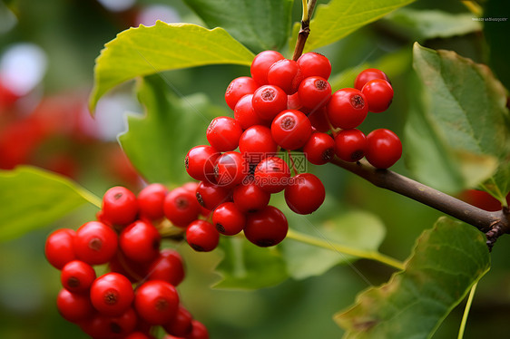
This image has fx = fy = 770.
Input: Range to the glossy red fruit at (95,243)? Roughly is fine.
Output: approximately 166 millimetres
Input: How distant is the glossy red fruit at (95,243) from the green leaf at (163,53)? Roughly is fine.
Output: approximately 44 millimetres
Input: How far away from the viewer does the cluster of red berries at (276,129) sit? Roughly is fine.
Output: approximately 141 millimetres
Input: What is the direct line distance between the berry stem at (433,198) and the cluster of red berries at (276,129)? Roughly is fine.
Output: approximately 33 millimetres
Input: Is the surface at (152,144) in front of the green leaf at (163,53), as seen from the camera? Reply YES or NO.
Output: NO
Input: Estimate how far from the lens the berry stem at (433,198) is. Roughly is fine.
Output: approximately 145 millimetres
